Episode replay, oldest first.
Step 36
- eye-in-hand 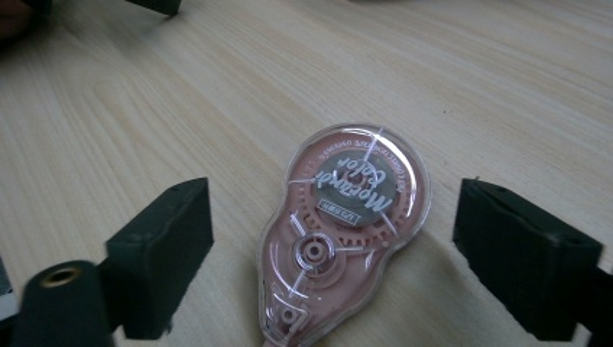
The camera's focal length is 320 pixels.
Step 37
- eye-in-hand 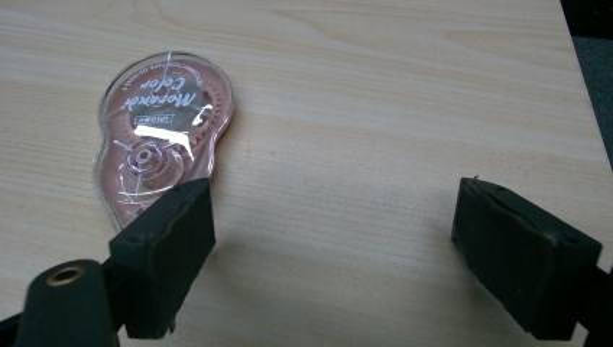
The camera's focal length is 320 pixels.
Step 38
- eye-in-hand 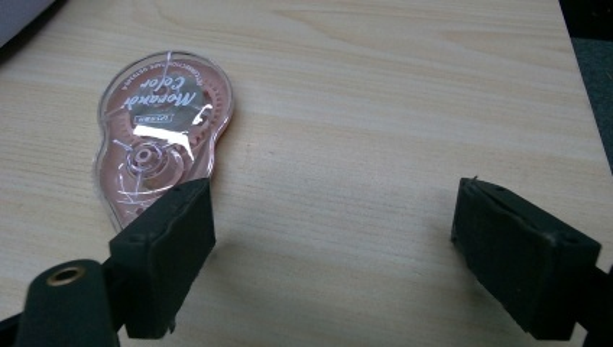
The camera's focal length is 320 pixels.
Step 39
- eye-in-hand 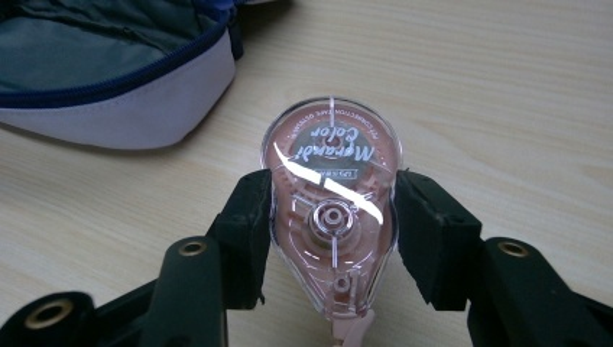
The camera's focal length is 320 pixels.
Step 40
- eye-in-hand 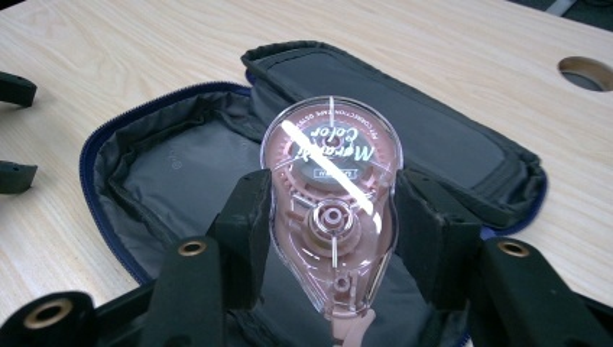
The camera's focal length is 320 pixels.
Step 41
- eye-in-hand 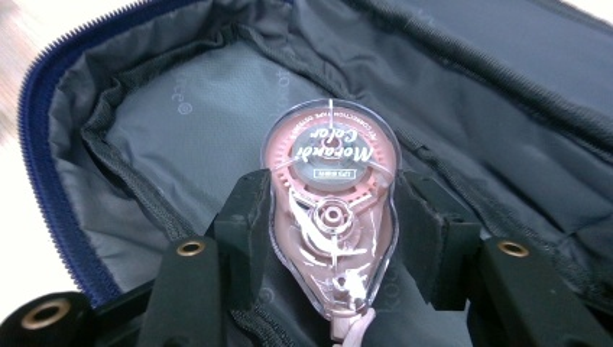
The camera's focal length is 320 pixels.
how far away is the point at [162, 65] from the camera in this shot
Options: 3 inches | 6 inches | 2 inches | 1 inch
6 inches
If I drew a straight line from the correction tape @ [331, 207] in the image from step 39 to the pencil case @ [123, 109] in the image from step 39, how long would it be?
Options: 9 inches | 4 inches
4 inches
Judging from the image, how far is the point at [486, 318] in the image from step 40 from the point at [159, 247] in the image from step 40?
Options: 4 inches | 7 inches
7 inches
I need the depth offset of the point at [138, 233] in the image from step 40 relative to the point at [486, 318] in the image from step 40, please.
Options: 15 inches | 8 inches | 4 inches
4 inches
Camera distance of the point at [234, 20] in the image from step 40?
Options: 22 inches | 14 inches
14 inches
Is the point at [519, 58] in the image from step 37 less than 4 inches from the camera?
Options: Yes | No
No
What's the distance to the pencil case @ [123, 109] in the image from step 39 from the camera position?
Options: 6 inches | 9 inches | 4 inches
6 inches
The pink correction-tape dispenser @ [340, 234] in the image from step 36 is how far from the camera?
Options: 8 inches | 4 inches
4 inches
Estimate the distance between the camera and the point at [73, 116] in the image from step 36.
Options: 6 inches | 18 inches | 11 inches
6 inches
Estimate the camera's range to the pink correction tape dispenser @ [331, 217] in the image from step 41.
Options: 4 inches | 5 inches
4 inches
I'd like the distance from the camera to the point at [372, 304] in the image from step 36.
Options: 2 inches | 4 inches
4 inches
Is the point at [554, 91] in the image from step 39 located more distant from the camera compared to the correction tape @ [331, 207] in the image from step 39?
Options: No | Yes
Yes
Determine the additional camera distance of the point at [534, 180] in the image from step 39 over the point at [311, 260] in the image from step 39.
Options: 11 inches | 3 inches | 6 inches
3 inches
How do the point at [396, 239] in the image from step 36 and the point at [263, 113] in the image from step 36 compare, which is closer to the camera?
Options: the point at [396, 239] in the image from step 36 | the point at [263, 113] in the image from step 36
the point at [396, 239] in the image from step 36
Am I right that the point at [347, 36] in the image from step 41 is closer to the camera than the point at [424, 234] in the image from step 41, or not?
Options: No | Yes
No
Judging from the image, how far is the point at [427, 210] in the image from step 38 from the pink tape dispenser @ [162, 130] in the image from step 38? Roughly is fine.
4 inches
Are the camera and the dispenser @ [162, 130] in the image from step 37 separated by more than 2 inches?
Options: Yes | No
Yes
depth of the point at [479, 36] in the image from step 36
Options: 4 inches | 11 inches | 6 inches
6 inches
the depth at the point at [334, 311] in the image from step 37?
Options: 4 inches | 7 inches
4 inches
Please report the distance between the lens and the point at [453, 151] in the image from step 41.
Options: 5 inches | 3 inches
5 inches
